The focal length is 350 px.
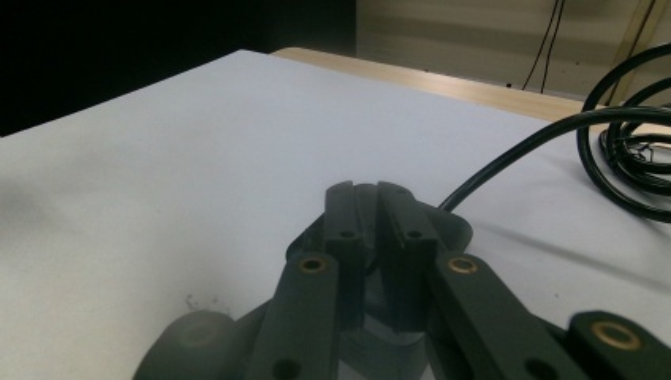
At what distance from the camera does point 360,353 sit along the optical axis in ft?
0.450

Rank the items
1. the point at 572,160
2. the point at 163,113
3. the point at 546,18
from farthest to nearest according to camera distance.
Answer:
the point at 546,18, the point at 163,113, the point at 572,160

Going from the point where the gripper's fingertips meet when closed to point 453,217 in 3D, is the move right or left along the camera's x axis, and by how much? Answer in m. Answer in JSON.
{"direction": "right", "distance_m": 0.040}

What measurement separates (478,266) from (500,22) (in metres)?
1.388

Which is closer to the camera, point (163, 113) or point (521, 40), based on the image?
point (163, 113)

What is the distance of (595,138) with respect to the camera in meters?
0.273

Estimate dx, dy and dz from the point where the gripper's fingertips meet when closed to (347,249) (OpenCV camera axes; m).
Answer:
(-0.006, 0.006, -0.037)

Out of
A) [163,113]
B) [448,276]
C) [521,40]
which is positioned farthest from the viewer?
[521,40]

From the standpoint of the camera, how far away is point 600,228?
203 millimetres

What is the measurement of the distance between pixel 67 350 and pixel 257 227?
0.383 ft

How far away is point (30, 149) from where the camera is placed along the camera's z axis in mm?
350

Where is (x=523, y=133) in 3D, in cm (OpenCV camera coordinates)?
(15.6, -4.6, 28.5)

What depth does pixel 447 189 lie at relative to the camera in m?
0.242

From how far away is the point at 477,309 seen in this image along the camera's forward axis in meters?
0.057

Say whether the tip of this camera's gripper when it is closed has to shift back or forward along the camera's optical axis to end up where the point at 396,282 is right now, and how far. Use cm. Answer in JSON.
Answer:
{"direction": "back", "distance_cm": 3.5}

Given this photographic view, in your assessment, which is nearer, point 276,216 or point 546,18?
point 276,216

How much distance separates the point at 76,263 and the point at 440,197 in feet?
0.800

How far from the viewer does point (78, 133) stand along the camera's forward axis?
0.368 metres

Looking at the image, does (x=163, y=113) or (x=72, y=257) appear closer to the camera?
(x=72, y=257)

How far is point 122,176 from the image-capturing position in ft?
0.970

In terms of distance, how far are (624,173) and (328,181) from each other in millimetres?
200

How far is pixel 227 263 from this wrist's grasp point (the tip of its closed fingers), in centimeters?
12.8

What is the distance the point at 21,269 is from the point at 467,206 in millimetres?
293

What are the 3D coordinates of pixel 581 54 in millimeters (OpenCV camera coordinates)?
(809, -443, 1119)

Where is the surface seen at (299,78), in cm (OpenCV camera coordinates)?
(-4.4, -13.8, 42.8)

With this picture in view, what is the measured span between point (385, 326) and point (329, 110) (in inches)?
11.22

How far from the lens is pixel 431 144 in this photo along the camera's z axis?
11.31 inches
